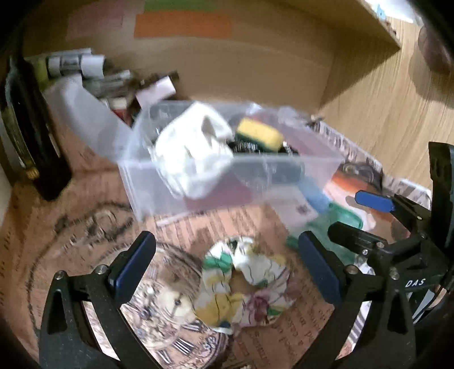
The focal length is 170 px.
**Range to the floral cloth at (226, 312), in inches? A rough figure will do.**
4

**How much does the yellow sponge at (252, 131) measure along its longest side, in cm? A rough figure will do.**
7

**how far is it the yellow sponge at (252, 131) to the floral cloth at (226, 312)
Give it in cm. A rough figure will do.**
21

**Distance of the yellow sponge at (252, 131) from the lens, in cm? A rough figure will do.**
23

